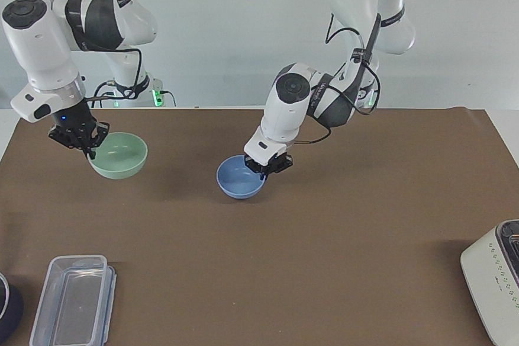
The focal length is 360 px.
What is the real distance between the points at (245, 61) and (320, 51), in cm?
37.8
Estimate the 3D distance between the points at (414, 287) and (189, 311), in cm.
55.3
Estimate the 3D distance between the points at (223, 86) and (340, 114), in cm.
128.0
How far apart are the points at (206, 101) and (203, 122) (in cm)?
87.3
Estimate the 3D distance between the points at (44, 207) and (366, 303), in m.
0.889
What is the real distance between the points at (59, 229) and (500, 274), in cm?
106.5
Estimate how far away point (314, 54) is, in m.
1.830
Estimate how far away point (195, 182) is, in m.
1.072
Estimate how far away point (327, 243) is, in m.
0.963
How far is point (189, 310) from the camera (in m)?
0.856
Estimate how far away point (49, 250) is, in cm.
93.5
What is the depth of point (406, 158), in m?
1.135
